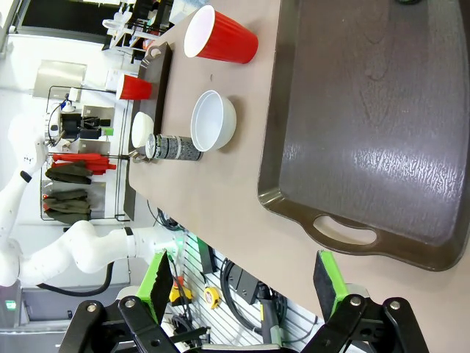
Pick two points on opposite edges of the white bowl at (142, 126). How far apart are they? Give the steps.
Actual size: about 10.3 cm
Edge pixels: (141, 146), (144, 113)
Size in the image = sqrt((144 - 141)^2 + (146 - 113)^2) = 33 px
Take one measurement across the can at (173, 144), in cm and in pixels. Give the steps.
Actual size: about 4.7 cm
Edge pixels: (173, 159), (174, 136)
Size in the image = sqrt((174 - 173)^2 + (159 - 136)^2) = 23 px
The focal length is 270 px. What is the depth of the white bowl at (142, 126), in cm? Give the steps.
Distance = focal length * actual size / size in the image = 270 * 10.3 / 33 = 84.3 cm
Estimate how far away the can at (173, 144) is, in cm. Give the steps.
Distance = focal length * actual size / size in the image = 270 * 4.7 / 23 = 55.2 cm
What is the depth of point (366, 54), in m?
0.271
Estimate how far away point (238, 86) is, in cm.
48.5
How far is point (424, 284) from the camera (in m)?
0.218
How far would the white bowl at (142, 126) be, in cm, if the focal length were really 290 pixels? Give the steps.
Distance = focal length * actual size / size in the image = 290 * 10.3 / 33 = 90.5 cm
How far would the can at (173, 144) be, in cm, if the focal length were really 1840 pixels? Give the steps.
Distance = focal length * actual size / size in the image = 1840 * 4.7 / 23 = 376.0 cm
